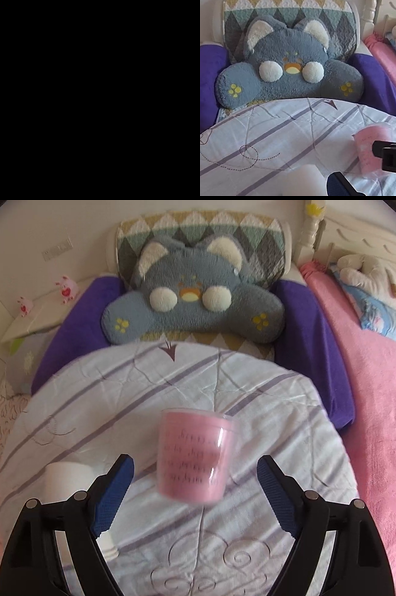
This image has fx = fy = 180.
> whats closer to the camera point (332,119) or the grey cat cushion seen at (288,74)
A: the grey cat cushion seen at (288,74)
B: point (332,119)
B
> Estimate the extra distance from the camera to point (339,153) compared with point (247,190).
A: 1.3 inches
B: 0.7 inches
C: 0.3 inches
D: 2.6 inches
D
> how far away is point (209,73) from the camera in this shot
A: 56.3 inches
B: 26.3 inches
B
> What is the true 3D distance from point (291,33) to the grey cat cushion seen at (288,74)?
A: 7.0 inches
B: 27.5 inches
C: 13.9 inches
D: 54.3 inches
A
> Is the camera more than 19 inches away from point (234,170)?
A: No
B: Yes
A
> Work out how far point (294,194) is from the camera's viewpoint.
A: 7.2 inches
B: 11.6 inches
A
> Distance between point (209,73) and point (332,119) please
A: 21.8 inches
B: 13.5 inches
A
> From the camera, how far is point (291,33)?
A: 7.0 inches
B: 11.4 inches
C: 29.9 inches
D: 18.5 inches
C
